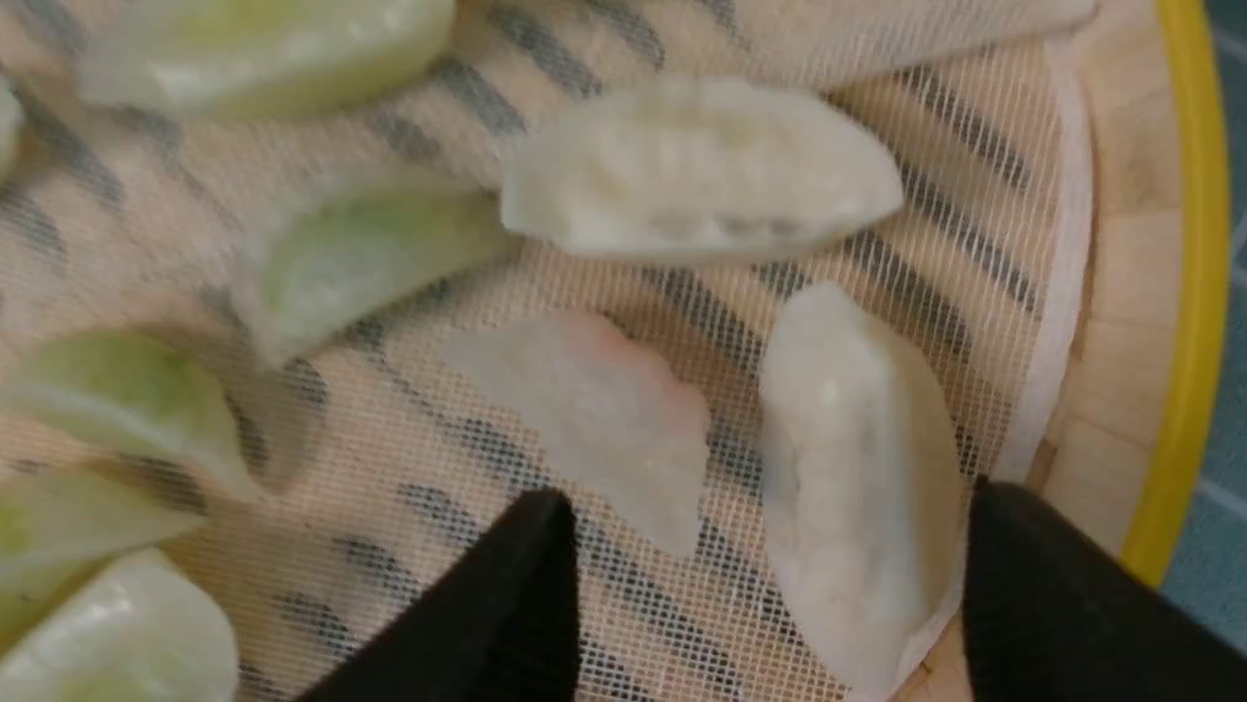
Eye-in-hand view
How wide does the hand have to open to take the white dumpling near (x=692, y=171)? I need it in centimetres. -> roughly 3.0 cm
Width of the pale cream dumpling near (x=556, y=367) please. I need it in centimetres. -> Something like 2.6 cm.
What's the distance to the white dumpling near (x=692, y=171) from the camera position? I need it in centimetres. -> I'd estimate 17.7 cm.
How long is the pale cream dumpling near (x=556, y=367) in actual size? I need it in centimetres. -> Estimated 4.4 cm.
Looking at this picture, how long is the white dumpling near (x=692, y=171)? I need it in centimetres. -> It's about 6.4 cm long.
